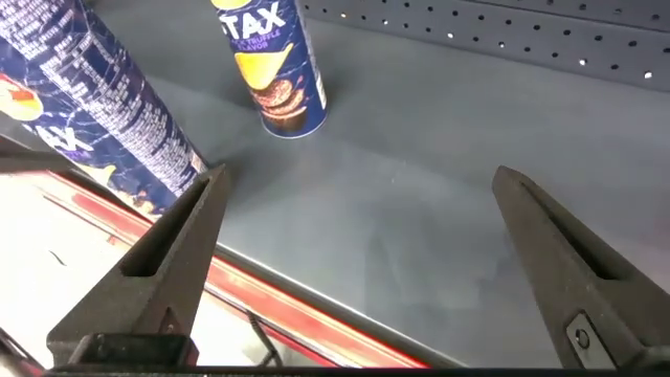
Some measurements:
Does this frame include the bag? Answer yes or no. no
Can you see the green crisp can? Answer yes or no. no
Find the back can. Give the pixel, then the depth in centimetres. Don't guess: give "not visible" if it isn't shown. (274,63), 24.9 cm
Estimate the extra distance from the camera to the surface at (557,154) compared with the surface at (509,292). 5.0 cm
